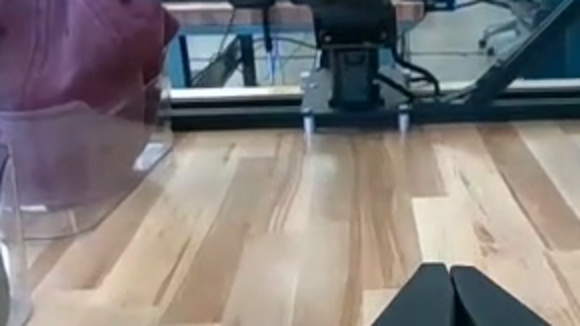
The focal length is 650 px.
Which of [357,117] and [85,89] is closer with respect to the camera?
[85,89]

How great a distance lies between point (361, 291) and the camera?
0.417 metres

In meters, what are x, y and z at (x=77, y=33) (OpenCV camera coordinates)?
(-0.184, -0.114, 0.616)

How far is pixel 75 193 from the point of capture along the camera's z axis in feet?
1.917

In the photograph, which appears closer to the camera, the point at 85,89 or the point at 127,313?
the point at 127,313

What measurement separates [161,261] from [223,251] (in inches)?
1.70

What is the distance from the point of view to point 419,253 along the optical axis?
1.494 feet

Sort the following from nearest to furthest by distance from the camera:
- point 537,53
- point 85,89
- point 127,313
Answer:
point 127,313 → point 85,89 → point 537,53

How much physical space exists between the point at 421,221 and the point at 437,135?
0.195 meters

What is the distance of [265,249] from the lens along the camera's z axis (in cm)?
48.0

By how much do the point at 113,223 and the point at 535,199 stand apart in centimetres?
34.3

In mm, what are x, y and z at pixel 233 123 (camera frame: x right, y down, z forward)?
(-60, -44, 750)

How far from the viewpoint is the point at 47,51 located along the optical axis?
0.611m

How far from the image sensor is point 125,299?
17.29 inches

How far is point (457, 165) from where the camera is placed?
23.56 inches

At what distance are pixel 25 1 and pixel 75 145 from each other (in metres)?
0.141

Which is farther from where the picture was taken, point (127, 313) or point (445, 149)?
point (445, 149)

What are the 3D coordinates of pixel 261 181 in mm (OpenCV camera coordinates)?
(-24, 17, 598)

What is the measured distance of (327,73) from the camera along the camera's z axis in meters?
0.797

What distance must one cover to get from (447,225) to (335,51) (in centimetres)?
29.5

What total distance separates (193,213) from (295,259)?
0.120m

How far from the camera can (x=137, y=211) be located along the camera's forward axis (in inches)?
22.04

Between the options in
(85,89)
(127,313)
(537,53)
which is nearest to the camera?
(127,313)
